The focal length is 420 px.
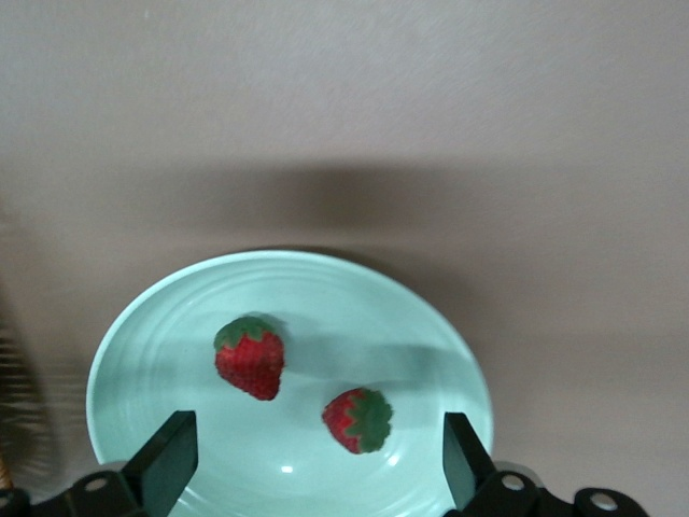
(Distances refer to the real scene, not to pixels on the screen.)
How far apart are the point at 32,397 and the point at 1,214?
0.349 ft

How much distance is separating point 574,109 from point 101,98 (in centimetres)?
20.1

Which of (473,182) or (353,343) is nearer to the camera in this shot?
(473,182)

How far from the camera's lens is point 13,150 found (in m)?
0.188

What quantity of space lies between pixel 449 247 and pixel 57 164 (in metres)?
0.184

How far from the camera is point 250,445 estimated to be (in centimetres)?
23.5

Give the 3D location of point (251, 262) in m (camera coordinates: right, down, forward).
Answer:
(-0.042, 0.000, 0.183)

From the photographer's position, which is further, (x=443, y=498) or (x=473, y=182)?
(x=443, y=498)

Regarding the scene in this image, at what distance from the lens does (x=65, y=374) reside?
22.8cm

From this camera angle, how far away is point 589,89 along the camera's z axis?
0.170m

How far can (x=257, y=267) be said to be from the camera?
0.189 meters

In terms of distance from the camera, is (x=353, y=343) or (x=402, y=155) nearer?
(x=402, y=155)

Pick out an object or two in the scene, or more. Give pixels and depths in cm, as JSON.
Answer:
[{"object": "plate", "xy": [140, 355], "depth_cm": 20.7}]

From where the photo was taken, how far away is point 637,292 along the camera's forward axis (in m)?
0.199

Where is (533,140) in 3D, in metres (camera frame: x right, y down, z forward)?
(0.079, -0.052, 0.177)

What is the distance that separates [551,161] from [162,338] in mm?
201

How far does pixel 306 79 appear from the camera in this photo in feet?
0.567

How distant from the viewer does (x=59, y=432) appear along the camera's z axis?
0.792 ft
